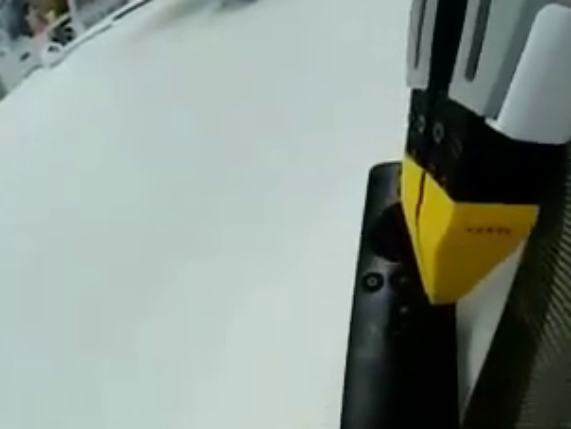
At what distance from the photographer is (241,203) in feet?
0.741

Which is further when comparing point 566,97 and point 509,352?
point 509,352

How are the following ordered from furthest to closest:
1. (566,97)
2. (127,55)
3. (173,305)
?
(127,55) → (173,305) → (566,97)

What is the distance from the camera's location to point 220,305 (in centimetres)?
18.3

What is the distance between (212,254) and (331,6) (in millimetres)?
346

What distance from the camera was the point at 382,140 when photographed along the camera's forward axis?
226 millimetres

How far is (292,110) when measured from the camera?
0.278 meters

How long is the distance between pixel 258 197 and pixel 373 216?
0.089m

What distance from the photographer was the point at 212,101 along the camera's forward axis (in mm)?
328

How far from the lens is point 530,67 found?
2.26 inches

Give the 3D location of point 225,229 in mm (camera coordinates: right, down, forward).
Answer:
(-33, 8, 216)

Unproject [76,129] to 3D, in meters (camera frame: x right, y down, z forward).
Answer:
(-0.244, -0.095, 0.404)

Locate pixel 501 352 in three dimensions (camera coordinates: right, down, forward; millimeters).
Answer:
(77, 52, 125)

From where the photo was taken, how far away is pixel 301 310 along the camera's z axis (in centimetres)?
16.7

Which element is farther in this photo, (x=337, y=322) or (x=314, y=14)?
(x=314, y=14)

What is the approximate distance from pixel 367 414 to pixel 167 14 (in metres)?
0.736

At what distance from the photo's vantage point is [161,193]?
26.0 cm

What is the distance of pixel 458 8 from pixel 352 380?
0.114 meters

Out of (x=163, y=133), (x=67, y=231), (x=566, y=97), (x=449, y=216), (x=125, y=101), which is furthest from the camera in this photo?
(x=125, y=101)

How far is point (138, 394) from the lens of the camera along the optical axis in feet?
0.541

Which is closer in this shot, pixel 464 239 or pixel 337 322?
pixel 464 239

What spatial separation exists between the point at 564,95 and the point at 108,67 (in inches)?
23.84

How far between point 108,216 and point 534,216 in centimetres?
26.0
